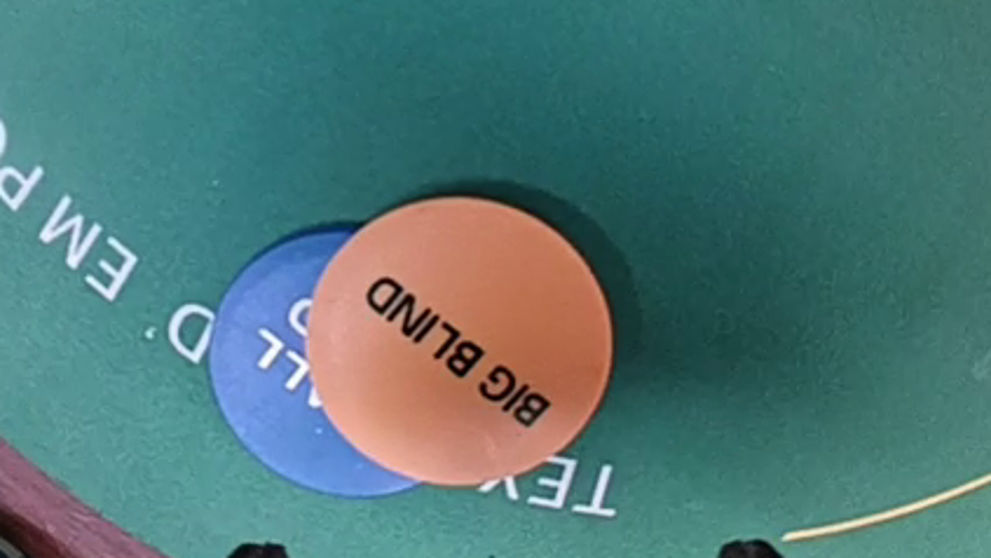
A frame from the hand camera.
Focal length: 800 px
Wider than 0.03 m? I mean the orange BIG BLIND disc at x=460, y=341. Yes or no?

yes

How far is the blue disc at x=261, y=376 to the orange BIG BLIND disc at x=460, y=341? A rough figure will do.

about 0.04 m

